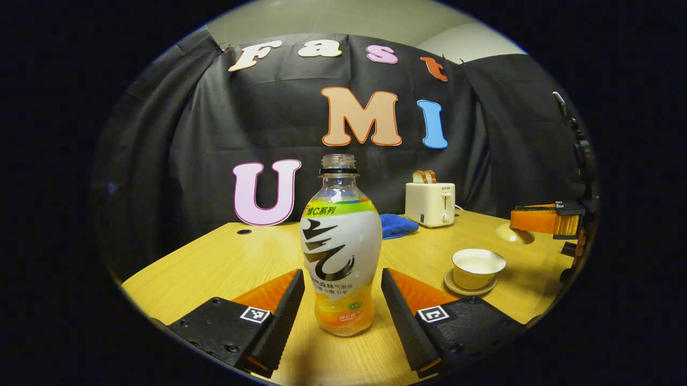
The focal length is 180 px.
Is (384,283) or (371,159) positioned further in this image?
(371,159)

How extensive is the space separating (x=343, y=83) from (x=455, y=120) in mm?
630

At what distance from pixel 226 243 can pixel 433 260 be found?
524 millimetres

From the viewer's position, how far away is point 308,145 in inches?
24.69

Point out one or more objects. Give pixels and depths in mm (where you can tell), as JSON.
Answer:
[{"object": "water bottle", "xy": [342, 252]}, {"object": "teacup lid", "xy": [513, 234]}, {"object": "wooden table", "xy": [225, 268], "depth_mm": 254}]

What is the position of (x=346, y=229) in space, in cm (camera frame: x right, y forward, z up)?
(0.3, 10.3, -2.2)

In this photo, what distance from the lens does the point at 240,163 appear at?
586 millimetres

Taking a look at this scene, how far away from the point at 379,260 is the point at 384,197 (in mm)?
443

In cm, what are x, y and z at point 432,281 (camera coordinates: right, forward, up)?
(14.1, 21.0, -14.8)

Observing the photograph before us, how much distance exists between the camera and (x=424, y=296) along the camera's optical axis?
0.083m

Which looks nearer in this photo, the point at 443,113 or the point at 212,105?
the point at 212,105

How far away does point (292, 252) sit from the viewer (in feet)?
1.220

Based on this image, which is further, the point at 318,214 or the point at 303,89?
the point at 303,89

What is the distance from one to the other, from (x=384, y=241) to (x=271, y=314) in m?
0.393

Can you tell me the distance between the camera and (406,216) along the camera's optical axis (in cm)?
67.6

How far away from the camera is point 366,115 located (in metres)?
0.634

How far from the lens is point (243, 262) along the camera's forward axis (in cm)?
29.6

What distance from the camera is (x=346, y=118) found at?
62.4 cm
